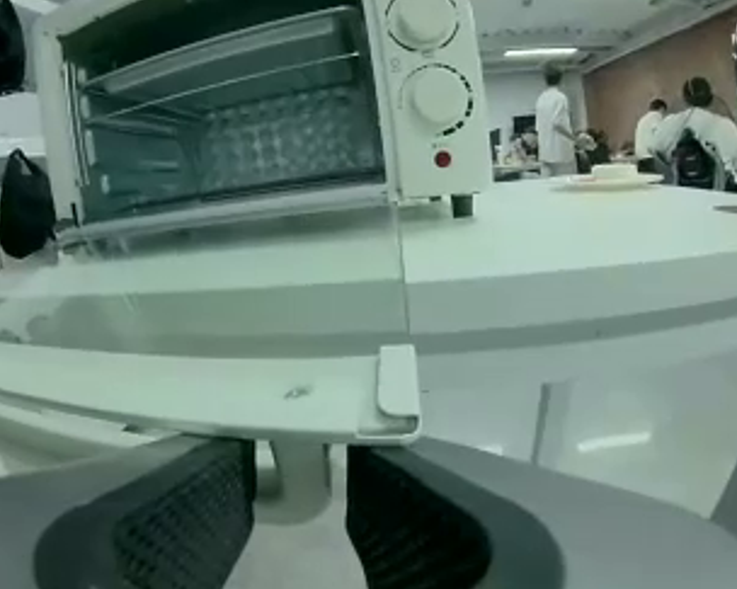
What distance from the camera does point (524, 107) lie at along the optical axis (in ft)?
14.33

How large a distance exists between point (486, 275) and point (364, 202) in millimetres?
149

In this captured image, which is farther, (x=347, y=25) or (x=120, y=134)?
(x=120, y=134)

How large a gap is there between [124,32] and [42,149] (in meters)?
0.69

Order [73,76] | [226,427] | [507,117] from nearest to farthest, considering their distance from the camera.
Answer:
[226,427]
[73,76]
[507,117]

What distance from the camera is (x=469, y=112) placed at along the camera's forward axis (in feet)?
0.81

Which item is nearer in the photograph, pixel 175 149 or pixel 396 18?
pixel 396 18

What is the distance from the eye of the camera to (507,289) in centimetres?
14.6

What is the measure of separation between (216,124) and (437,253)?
453mm

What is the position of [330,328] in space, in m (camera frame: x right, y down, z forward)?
(-0.015, 0.014, 0.153)

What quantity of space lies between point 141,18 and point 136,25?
0.01 meters

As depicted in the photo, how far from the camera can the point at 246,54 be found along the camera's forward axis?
28.3 centimetres

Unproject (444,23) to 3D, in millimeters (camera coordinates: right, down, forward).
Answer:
(62, -190, 221)

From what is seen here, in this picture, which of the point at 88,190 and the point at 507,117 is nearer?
the point at 88,190

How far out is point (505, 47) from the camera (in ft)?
12.94

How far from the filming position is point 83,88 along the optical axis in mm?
275

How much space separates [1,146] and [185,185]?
1.892 feet

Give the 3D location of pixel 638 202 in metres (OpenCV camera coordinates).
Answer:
(0.256, -0.078, 0.308)

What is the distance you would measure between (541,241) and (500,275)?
7.0 cm

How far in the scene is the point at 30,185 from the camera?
0.57 m

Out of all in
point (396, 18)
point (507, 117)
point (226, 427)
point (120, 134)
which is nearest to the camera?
point (226, 427)

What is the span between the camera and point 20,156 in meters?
0.57

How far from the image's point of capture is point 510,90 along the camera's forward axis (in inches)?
168.85
